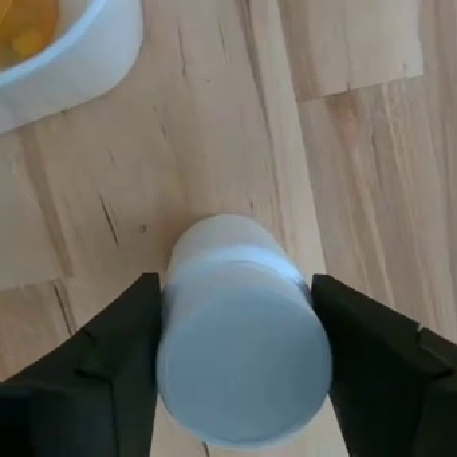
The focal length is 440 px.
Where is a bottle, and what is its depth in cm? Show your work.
Location: (244, 324)
Edge pixels: (162, 331), (324, 331)
Size in pixels = 324 - 162 = 162 px
Actual size: about 3.1 cm
Distance from the camera = focal length * actual size / size in pixels = 440 * 3.1 / 162 = 8.4 cm
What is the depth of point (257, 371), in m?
0.082
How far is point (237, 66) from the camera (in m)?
0.142
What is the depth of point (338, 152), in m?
0.146
